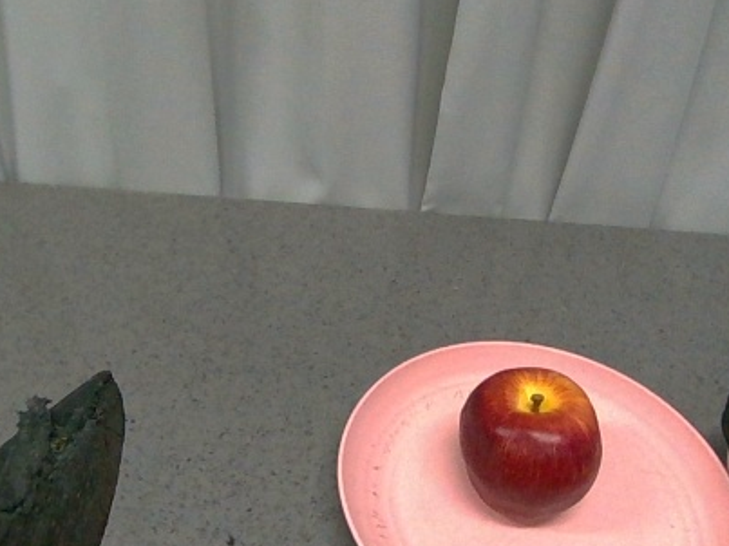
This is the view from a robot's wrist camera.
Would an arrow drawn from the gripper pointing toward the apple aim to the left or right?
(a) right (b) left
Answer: a
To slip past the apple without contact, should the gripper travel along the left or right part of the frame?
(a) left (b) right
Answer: a
